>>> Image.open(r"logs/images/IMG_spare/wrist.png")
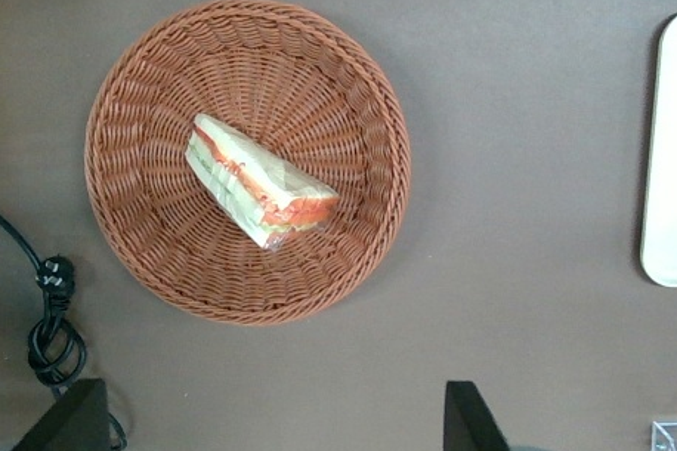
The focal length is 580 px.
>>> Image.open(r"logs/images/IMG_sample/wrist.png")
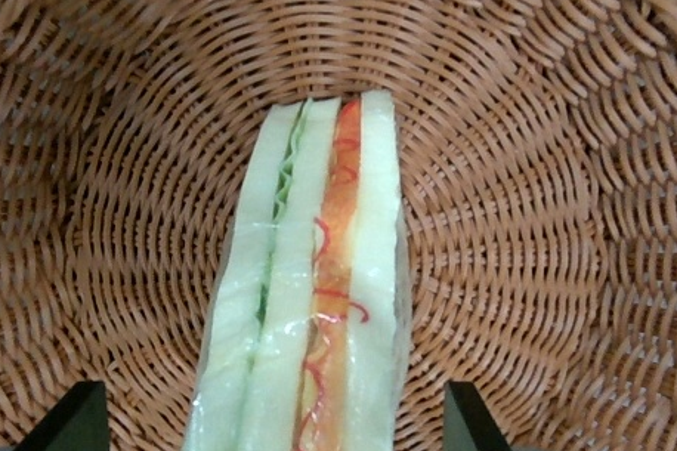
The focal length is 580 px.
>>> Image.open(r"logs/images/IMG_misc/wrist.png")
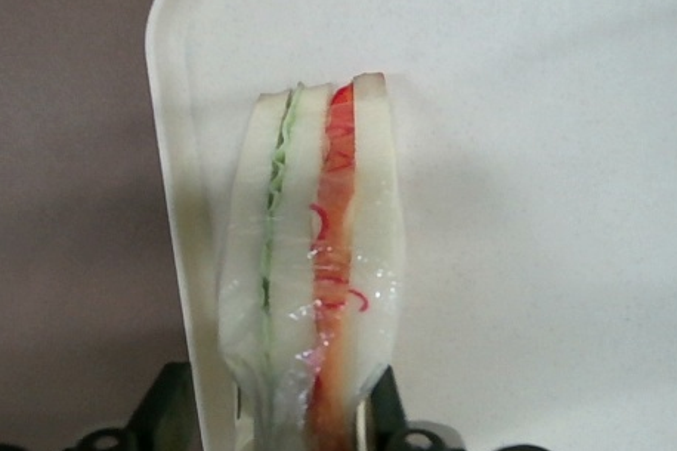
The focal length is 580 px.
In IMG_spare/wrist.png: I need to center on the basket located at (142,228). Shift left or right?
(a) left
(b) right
(a)
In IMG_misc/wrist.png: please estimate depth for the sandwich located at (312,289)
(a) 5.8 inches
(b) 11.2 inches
(a)
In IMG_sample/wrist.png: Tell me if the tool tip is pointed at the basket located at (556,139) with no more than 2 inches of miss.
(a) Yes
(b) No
(b)
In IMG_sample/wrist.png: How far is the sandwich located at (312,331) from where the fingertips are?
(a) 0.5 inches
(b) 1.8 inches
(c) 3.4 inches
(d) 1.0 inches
(d)
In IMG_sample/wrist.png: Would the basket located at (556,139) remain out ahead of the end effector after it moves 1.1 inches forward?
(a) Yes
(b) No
(a)
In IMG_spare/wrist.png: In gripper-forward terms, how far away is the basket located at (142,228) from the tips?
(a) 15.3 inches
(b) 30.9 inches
(a)
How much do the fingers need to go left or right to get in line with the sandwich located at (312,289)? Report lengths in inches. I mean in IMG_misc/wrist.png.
0.4 inches to the right
